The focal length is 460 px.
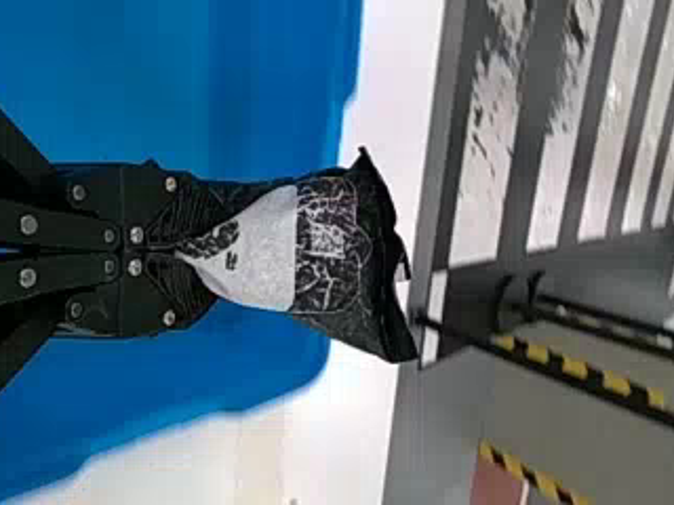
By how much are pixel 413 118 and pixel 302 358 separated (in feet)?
0.845

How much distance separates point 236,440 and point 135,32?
1.033ft

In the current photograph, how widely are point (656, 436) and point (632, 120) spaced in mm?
2279

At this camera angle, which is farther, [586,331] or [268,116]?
[586,331]

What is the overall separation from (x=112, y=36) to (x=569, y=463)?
8.339 ft

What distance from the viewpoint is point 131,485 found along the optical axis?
0.338m

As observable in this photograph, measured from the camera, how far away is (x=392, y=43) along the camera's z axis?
40.2 cm

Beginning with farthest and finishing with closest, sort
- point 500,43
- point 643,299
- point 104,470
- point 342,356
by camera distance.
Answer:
1. point 643,299
2. point 500,43
3. point 342,356
4. point 104,470

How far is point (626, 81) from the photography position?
9.342 feet

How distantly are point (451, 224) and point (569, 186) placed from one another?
3.943 ft

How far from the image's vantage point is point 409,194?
0.466 meters

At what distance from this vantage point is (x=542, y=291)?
2.660 metres

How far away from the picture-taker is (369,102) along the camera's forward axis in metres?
0.401

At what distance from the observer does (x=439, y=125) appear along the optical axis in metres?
1.659

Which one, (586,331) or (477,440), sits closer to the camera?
(586,331)

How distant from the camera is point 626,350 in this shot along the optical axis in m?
2.271

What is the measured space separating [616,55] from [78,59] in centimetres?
321.1

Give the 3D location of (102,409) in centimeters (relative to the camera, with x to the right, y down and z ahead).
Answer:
(-13.0, 8.8, 26.3)

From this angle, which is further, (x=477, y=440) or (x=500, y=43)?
(x=477, y=440)

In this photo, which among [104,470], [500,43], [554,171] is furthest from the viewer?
[554,171]

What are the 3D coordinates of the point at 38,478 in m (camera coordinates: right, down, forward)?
(-0.142, 0.108, 0.227)

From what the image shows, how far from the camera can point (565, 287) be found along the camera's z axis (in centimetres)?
292.9

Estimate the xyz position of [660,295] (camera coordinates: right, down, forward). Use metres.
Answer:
(3.764, 0.505, 5.016)
